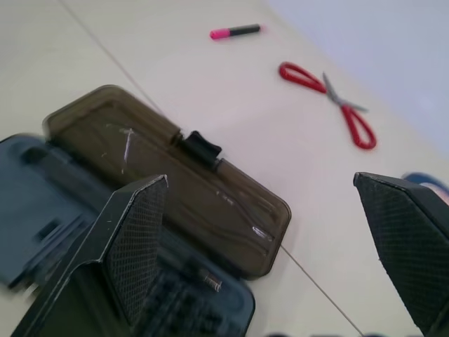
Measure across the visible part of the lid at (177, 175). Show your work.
Actual size ≈ 20.9 cm
Endpoints: (75, 100), (278, 249)
Size in the image = √((278 − 75)² + (249 − 100)²) = 252 px
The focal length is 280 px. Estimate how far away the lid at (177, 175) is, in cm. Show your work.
Depth = focal length × actual size / size in the image = 280 × 20.9 / 252 = 23.2 cm
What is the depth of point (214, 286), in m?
0.17
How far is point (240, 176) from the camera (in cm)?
25.4
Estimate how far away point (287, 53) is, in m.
0.47
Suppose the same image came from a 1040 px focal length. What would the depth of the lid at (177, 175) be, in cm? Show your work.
Depth = focal length × actual size / size in the image = 1040 × 20.9 / 252 = 86.3 cm
